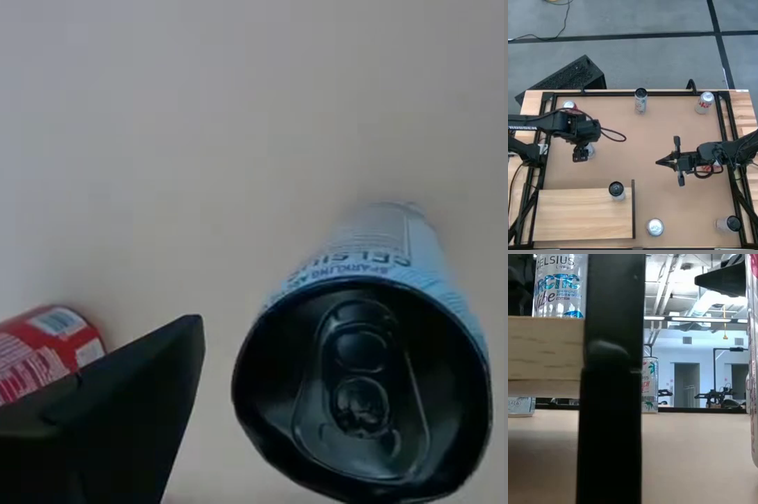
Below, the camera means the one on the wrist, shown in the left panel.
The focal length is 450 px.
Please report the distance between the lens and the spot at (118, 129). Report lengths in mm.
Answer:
280 mm.
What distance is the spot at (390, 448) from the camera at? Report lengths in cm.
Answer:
9 cm.
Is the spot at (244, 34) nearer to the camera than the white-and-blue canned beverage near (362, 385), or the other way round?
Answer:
The white-and-blue canned beverage near (362, 385).
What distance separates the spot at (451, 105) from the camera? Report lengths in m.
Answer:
0.22 m.
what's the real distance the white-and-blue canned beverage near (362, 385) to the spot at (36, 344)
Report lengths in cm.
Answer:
22 cm.
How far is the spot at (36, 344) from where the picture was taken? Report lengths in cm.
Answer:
26 cm.
